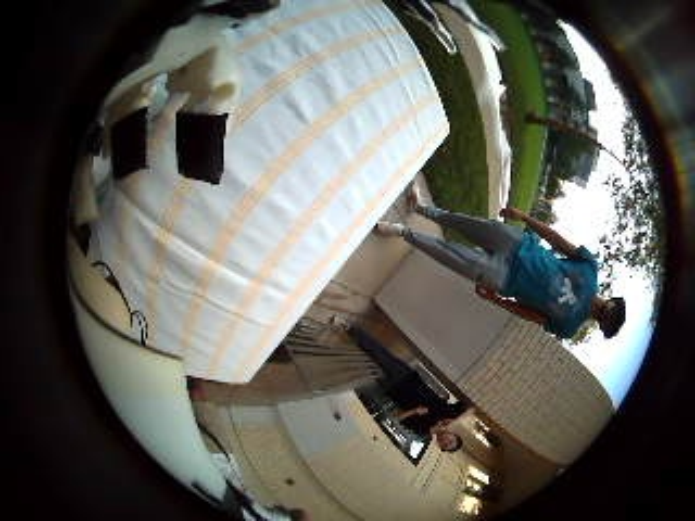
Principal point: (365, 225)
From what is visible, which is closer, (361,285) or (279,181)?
(279,181)

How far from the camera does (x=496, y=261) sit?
0.775m

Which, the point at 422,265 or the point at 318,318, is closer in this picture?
the point at 318,318

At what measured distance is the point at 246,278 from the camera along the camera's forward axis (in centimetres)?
17.1

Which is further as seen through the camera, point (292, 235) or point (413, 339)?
point (413, 339)

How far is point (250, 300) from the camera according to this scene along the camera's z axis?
0.185 metres

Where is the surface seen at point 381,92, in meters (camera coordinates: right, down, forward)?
(0.024, -0.189, 0.163)

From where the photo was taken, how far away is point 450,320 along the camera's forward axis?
1174mm

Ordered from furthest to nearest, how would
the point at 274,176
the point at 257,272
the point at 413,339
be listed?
the point at 413,339 → the point at 257,272 → the point at 274,176

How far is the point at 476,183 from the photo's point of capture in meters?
1.976

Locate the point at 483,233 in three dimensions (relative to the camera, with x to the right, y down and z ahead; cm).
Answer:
(74.8, -3.7, 86.5)

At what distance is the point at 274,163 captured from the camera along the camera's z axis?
0.142 meters

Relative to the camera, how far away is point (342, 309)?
58.93 inches

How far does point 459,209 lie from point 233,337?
2394mm

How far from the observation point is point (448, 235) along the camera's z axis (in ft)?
7.020

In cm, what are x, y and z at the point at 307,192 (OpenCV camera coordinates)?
(-6.3, -5.3, 17.5)

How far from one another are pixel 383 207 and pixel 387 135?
4.20 inches

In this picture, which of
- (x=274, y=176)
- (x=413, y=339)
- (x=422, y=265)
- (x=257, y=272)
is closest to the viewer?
(x=274, y=176)

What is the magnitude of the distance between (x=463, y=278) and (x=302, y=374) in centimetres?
142.7

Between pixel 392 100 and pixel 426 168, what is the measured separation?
1277mm

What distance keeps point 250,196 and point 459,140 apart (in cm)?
192.9

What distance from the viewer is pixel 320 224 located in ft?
0.666

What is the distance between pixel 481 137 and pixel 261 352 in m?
2.694
